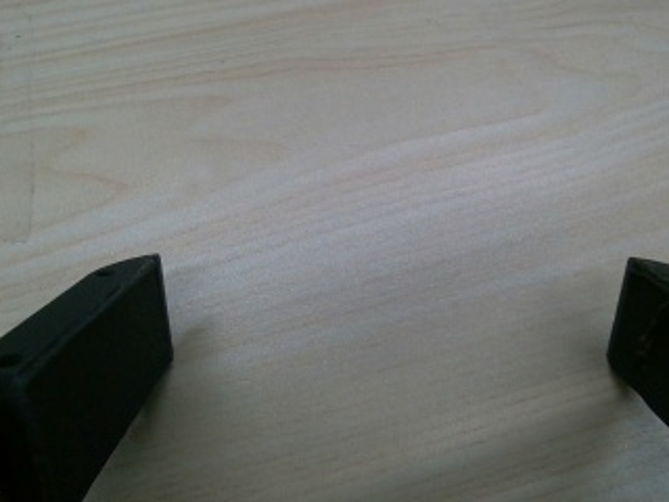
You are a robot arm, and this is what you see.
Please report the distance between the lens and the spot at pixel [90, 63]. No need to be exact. 14 centimetres
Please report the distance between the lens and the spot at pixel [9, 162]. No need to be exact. 13 centimetres
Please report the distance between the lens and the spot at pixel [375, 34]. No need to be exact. 14 centimetres
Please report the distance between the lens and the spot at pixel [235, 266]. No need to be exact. 11 centimetres
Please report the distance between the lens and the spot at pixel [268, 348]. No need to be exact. 10 centimetres
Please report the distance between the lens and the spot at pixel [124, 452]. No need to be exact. 10 centimetres
